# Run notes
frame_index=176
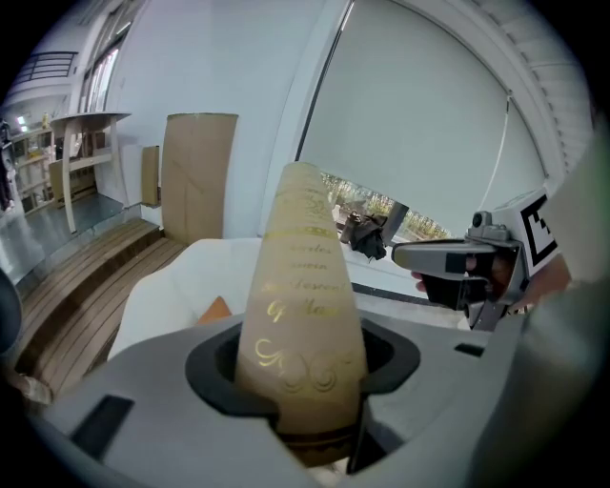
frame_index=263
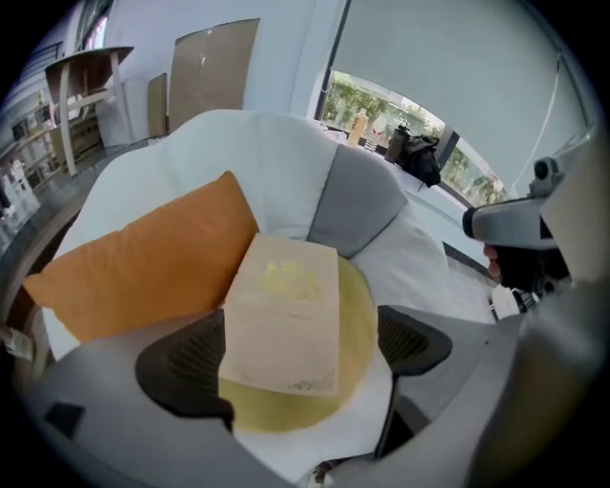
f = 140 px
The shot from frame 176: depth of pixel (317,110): 29 in.
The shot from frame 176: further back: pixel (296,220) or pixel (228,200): Pixel (228,200).
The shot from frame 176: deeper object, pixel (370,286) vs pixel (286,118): Pixel (370,286).
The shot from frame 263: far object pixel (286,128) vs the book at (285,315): Pixel (286,128).
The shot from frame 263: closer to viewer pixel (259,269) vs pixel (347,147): Pixel (259,269).
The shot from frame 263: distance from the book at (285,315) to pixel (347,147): 17 in.
